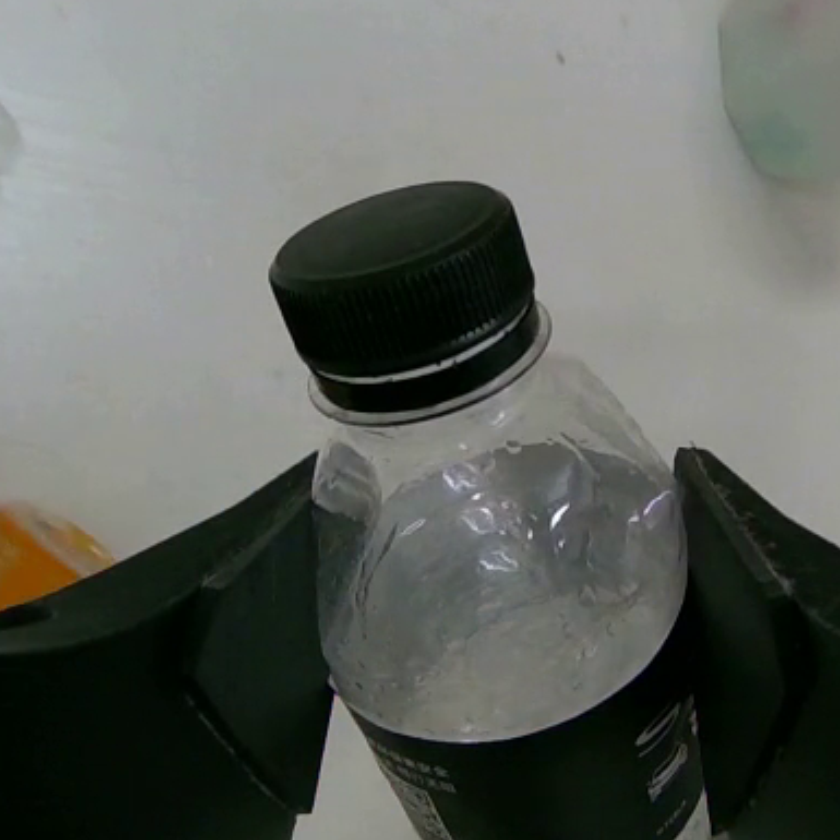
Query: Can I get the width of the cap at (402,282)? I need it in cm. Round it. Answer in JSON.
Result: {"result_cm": 3}
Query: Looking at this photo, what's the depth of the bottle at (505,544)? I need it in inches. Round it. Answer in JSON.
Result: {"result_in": 4}
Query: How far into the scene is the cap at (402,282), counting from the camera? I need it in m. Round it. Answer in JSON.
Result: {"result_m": 0.10}
